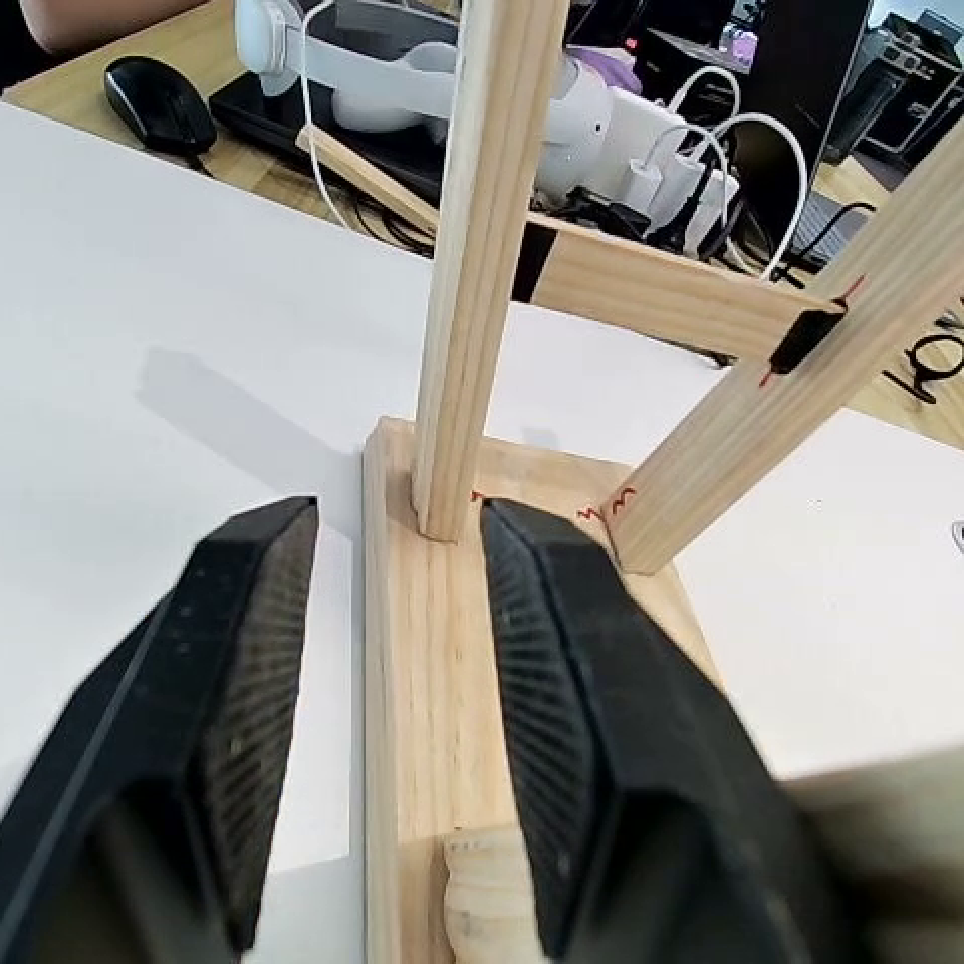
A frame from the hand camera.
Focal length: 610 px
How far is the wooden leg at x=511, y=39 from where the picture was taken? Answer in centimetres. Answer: Close to 13.3 centimetres.
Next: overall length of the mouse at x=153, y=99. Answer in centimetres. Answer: About 9.1 centimetres.
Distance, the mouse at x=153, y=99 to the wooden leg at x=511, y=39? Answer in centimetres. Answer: Approximately 40.8 centimetres.
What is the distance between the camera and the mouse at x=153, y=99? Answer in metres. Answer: About 0.436 metres from the camera.
